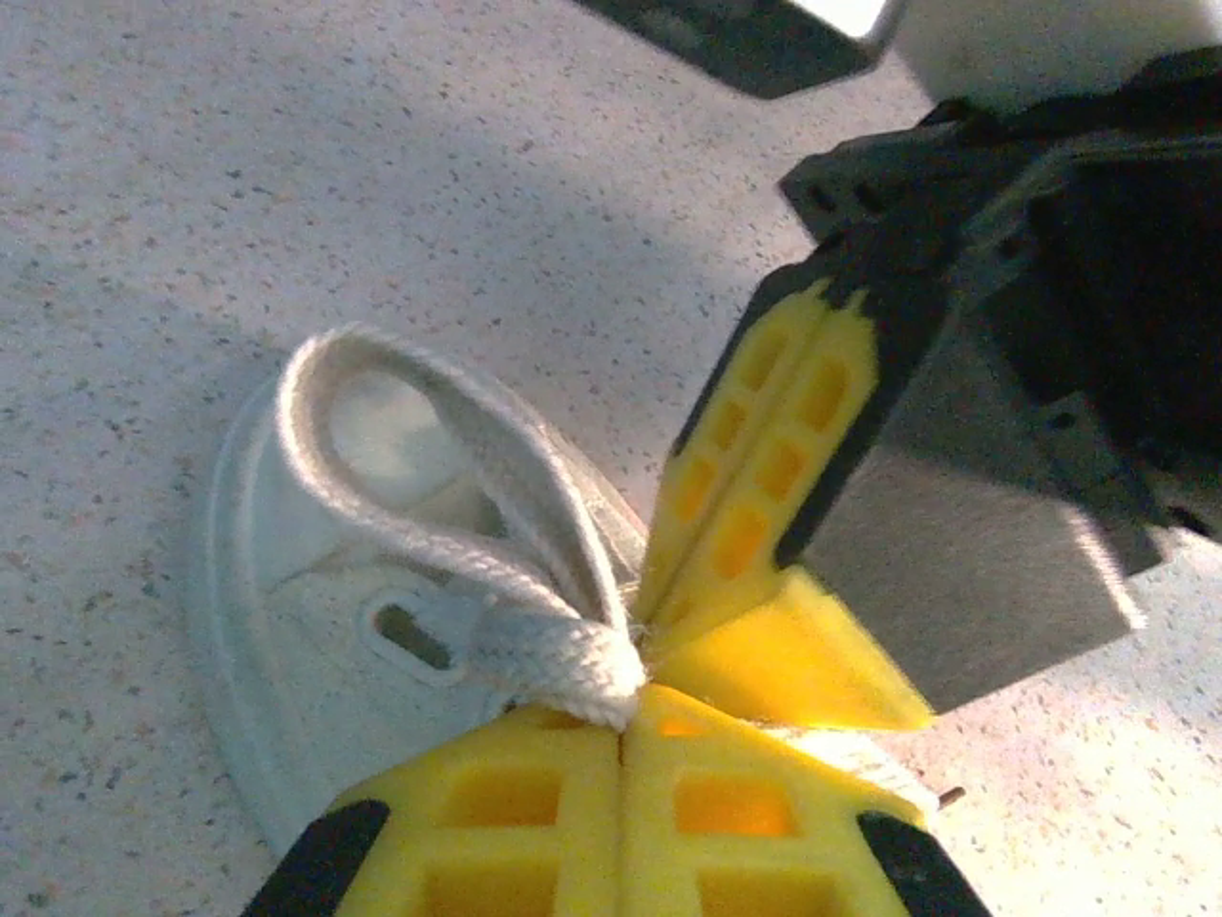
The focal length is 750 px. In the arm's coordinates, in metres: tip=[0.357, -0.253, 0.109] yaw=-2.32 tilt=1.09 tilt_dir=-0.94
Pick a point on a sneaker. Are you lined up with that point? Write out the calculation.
Sneaker: at (287, 574)
Going straight down, the gripper lands at: (479, 824)
Offset right in the image ≈ -0.049 m
Offset up in the image ≈ 0.035 m
Image right, in the arm's axes = (cos(yaw), sin(yaw)) = (cos(-2.32), sin(-2.32)) = (-0.681, -0.732)
Image up, in the arm's axes = (-sin(yaw), cos(yaw)) = (0.732, -0.681)
Move = offset right × image right + offset up × image up = -0.049 × (-0.681, -0.732) + 0.035 × (0.732, -0.681) = (0.059, 0.012) m
Target = tip + move = (0.357, -0.253) + (0.059, 0.012) = (0.416, -0.241) m
Distance to move = √(0.059² + 0.012²) = 0.060 m
Lined up (within 0.02 m)? 0.060 ≥ 0.02, so no
